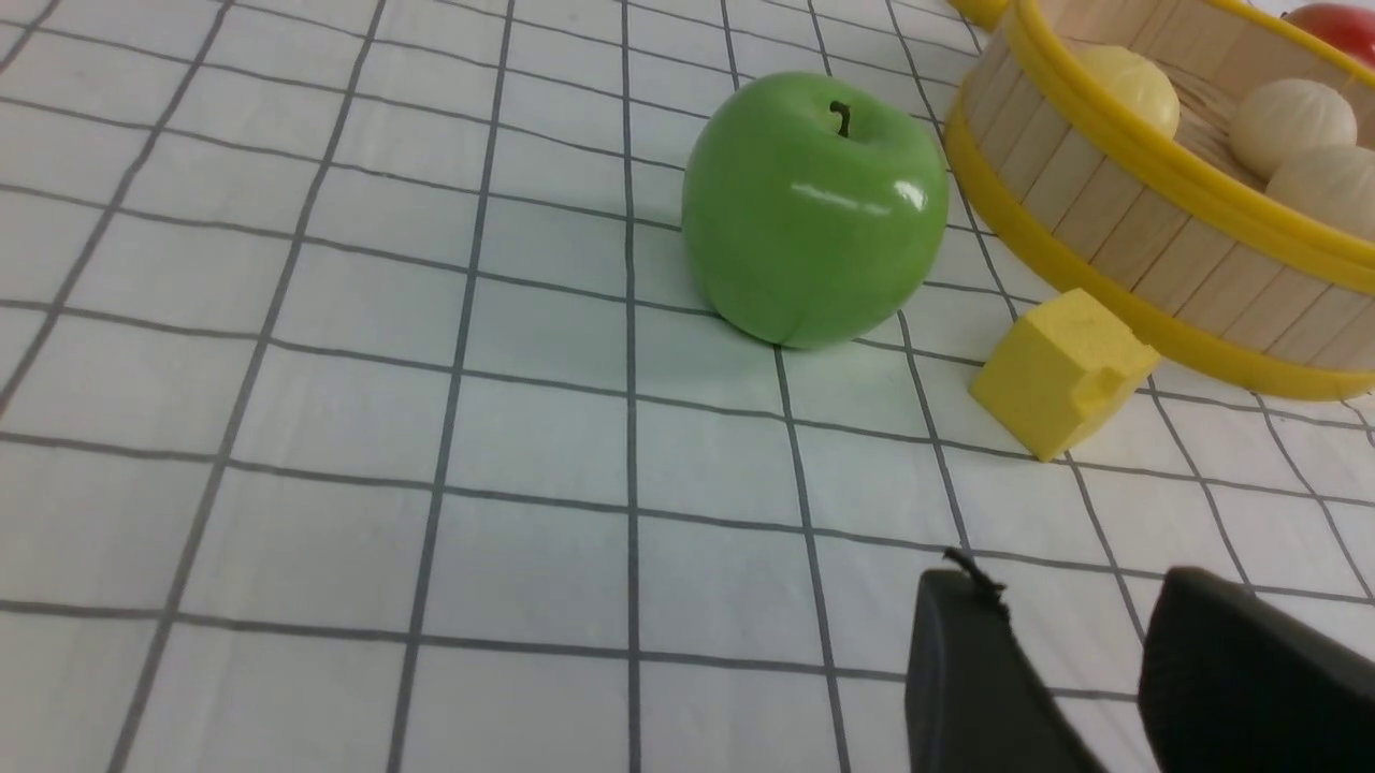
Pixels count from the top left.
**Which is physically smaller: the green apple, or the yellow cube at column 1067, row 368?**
the yellow cube

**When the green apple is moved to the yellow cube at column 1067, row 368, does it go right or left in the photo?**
right

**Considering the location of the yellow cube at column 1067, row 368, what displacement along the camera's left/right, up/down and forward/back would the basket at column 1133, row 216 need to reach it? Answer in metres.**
left by 0.045 m, then down by 0.056 m, then back by 0.057 m

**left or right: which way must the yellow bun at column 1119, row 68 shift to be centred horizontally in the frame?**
left

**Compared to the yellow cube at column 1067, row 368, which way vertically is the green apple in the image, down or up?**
up

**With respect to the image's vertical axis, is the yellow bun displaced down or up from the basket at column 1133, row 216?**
up

